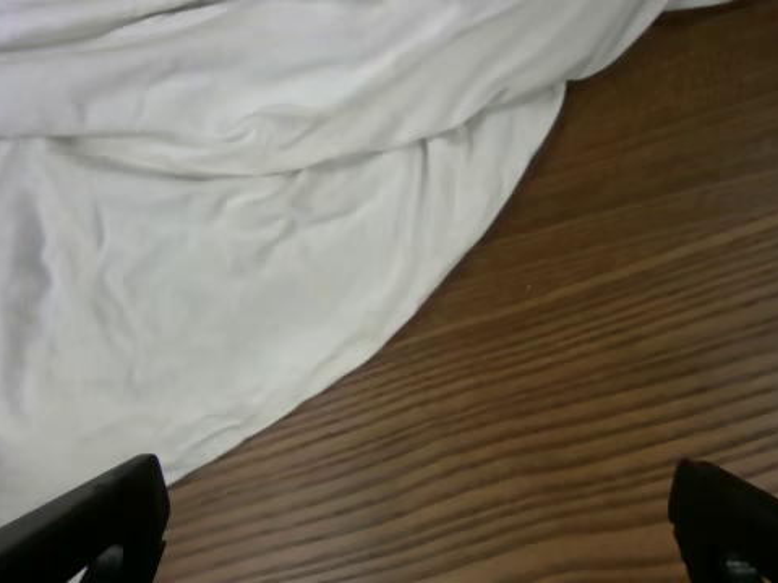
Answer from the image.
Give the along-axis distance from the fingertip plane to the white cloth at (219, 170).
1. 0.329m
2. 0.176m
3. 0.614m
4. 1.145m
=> 2.
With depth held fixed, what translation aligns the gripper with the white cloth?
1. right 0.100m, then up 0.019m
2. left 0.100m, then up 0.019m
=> 2.
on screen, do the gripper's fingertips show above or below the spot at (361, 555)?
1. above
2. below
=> 1.
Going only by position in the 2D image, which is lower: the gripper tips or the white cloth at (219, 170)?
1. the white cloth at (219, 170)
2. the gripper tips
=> 2.
